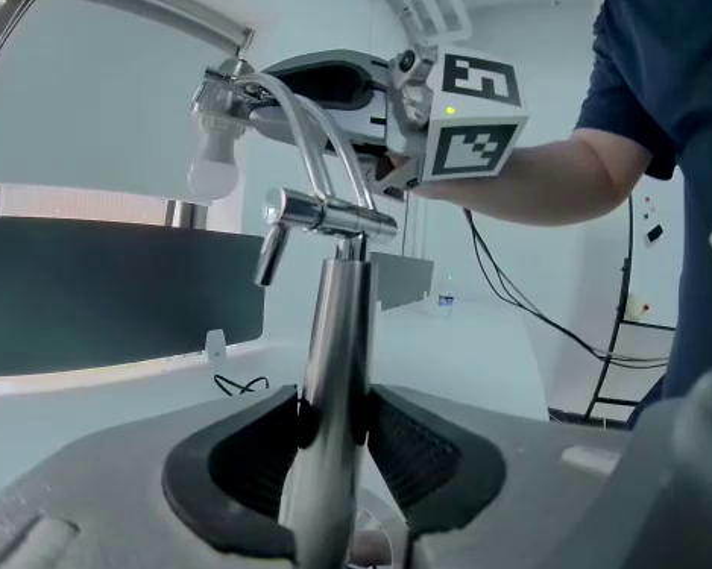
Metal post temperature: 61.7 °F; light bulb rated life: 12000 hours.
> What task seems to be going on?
Handling a lamp with grippers
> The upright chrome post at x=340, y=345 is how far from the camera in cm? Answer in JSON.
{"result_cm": 9.8}
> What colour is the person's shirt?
The shirt is dark navy blue.
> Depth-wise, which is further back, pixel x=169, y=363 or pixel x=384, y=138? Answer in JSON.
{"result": "pixel x=169, y=363"}
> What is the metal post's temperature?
61.7 °F
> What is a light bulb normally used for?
It is used to give light.
